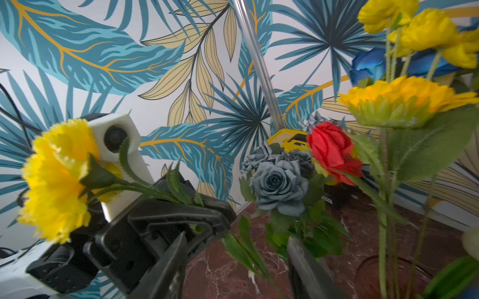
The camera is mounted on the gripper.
<question>How far is the green stem at pixel (431, 72) in front of your fingers, counting only the direction they point?</question>
<answer>5.1 inches</answer>
<question>right shift needed to reach the green stem at pixel (431, 72)?</question>
<answer>yes</answer>
